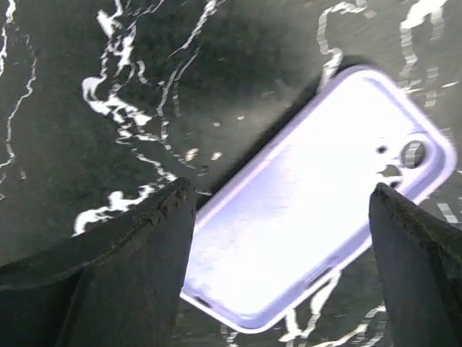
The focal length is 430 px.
1. Figure out the length of the phone at column 281, row 235. Give it in cm.
about 15.8 cm
2. Camera-to-phone at column 281, row 235 range in cm?
about 22.9 cm
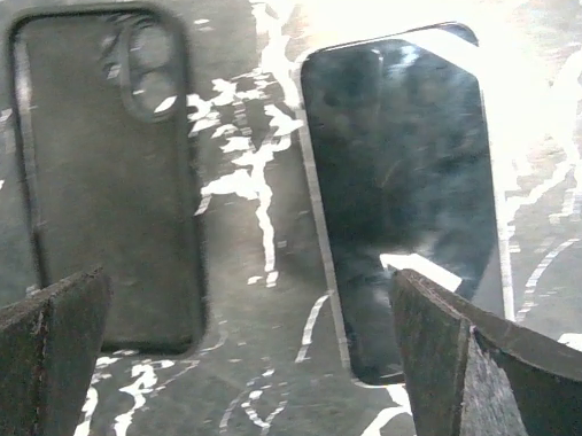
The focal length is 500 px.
3. Camera-to-phone at column 99, row 59 range in cm?
about 20.5 cm
